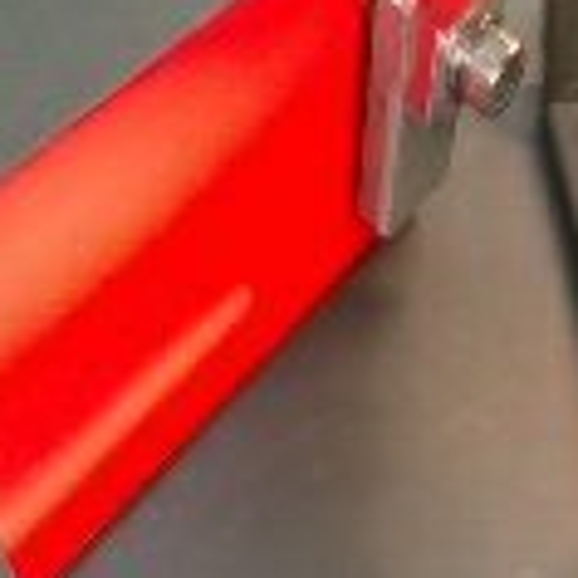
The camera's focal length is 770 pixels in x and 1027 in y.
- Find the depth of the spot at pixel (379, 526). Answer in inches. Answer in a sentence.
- The spot at pixel (379, 526) lies at roughly 5.3 inches from the camera.
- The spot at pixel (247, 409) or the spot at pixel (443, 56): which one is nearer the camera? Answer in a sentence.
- From the camera's viewpoint, the closer of the spot at pixel (247, 409) and the spot at pixel (443, 56) is the spot at pixel (443, 56).
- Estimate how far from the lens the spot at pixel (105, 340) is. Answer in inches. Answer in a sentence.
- The spot at pixel (105, 340) appears at a camera distance of 4.6 inches.
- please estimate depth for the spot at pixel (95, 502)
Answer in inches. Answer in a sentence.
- In this image, the depth of the spot at pixel (95, 502) is roughly 5.2 inches.
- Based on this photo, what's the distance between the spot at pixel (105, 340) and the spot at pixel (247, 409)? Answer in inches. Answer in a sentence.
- The direct distance between the spot at pixel (105, 340) and the spot at pixel (247, 409) works out to 1.5 inches.
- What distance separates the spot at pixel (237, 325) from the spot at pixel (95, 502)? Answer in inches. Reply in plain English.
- Straight-line distance, the spot at pixel (237, 325) to the spot at pixel (95, 502): 1.3 inches.
